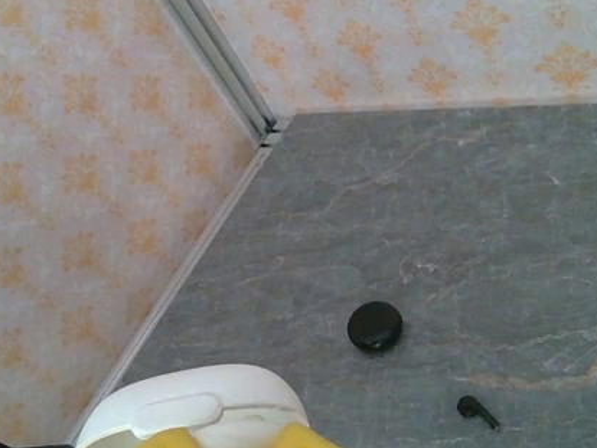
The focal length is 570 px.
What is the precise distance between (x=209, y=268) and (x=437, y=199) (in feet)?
0.918

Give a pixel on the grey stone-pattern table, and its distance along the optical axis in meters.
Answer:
(527, 238), 0.516 meters

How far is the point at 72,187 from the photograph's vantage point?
65.9 centimetres

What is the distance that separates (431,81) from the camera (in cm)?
67.4

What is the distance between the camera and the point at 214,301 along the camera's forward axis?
645 mm

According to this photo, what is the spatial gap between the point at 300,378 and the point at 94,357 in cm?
32.2

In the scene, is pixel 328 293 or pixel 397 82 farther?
pixel 397 82

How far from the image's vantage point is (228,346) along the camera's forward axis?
0.591 m

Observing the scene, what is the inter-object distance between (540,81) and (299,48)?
0.287m

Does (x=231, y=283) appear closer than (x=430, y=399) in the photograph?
No

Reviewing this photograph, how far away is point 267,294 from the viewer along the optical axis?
61.3cm

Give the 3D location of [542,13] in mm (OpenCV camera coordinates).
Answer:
(224, -194, 550)

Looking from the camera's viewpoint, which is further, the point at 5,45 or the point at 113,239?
the point at 113,239

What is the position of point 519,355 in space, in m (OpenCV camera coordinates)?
(0.171, 0.102, 0.449)

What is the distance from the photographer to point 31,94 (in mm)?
609

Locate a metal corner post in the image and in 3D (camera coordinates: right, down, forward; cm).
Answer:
[195, 29], at (-13.9, -26.0, 75.4)

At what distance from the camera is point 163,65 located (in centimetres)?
74.3

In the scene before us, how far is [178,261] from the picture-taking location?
2.610ft

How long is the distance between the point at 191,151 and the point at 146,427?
720 mm

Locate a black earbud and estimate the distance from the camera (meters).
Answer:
[478, 411], 0.428 meters
